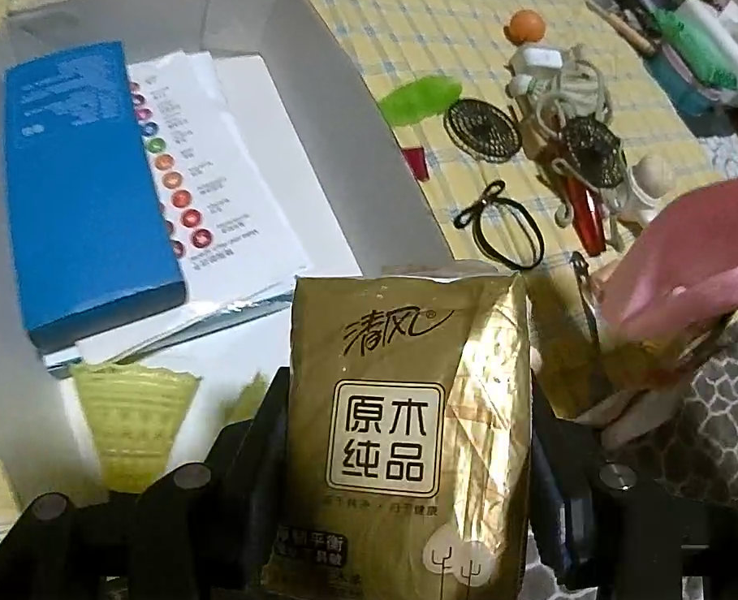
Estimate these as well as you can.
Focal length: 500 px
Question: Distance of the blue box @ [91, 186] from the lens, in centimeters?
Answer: 20.1 cm

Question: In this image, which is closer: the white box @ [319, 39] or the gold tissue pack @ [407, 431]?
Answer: the gold tissue pack

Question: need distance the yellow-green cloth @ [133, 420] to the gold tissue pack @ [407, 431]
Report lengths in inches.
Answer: 5.9 in

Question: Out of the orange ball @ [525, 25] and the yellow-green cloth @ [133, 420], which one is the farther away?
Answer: the orange ball

